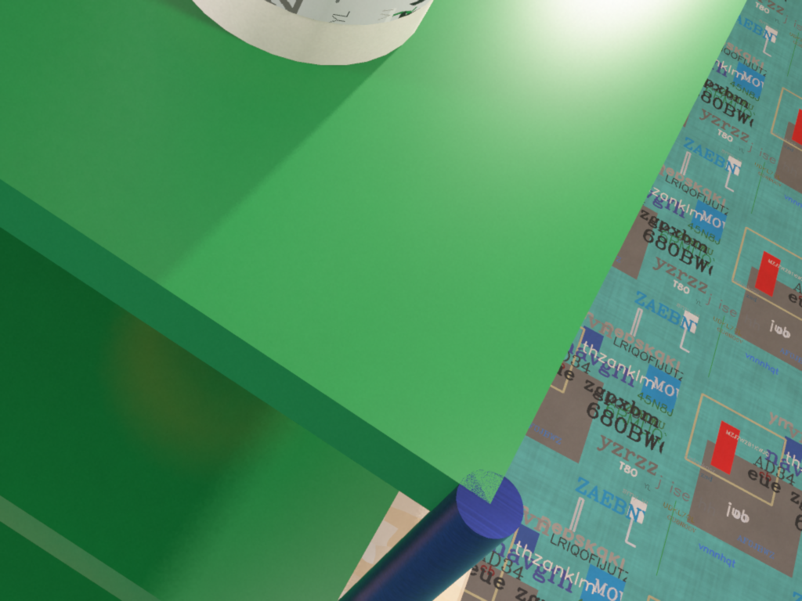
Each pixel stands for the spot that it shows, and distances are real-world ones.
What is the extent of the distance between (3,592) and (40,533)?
0.436ft

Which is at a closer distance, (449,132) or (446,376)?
(446,376)

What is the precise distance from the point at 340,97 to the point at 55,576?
276 millimetres

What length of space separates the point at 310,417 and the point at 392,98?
0.083 meters

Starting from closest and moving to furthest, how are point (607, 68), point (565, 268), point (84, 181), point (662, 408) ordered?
1. point (84, 181)
2. point (565, 268)
3. point (607, 68)
4. point (662, 408)

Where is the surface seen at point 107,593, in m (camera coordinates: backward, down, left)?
(-0.541, 0.110, 0.110)

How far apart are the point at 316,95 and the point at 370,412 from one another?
3.15 inches

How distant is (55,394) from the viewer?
16.63 inches

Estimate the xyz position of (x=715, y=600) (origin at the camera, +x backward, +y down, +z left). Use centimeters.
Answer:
(-171.1, 35.5, -37.2)

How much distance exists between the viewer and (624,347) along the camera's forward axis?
6.070 feet

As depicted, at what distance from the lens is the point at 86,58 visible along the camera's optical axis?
314 mm

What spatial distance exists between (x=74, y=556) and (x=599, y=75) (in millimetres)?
197

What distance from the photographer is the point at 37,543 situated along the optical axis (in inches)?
16.29

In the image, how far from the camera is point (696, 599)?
1.701 meters

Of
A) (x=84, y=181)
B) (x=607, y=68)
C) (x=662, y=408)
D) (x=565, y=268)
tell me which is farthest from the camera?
(x=662, y=408)

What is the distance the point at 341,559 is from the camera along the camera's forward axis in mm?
430

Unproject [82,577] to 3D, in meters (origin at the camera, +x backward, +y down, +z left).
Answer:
(-0.540, 0.104, 0.119)

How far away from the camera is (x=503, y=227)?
1.094ft

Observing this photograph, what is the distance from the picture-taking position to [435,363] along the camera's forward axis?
308mm

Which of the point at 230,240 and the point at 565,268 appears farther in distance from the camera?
the point at 565,268

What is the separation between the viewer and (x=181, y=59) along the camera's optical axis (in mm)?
323

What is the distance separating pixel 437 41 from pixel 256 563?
0.162 m

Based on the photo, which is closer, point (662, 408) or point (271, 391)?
point (271, 391)
